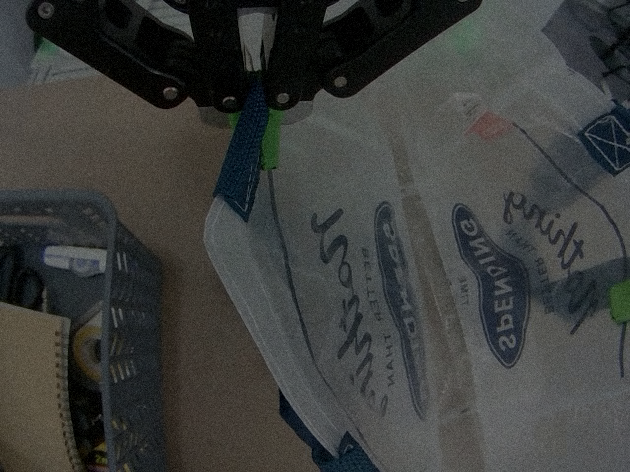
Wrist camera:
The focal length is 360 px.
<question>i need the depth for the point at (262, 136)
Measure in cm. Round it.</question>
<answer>approximately 11 cm</answer>
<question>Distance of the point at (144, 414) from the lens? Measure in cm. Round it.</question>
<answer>approximately 21 cm</answer>
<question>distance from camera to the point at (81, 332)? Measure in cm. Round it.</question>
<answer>approximately 26 cm</answer>
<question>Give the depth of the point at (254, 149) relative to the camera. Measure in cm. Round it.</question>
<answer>approximately 11 cm</answer>
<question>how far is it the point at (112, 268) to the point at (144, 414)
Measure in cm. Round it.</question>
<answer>approximately 12 cm</answer>
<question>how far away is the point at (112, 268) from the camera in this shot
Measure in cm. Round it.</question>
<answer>approximately 17 cm</answer>
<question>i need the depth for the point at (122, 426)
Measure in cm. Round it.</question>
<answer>approximately 16 cm</answer>
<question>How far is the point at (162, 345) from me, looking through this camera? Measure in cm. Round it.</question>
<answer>approximately 29 cm</answer>
